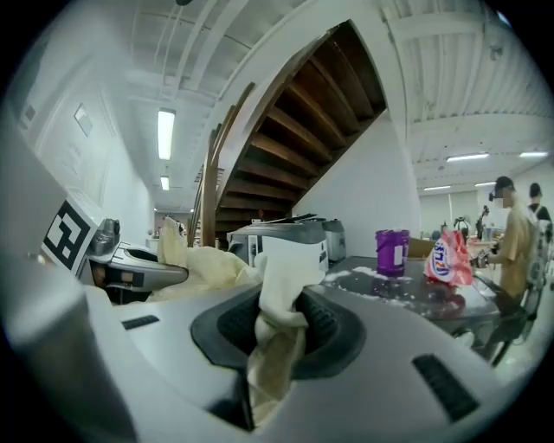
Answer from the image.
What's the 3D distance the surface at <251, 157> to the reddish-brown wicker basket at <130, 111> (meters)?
I don't see the reddish-brown wicker basket anywhere in the frame.
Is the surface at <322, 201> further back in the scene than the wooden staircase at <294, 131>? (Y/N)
Y
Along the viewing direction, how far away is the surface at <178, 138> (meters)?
Roughly 1.66 m.
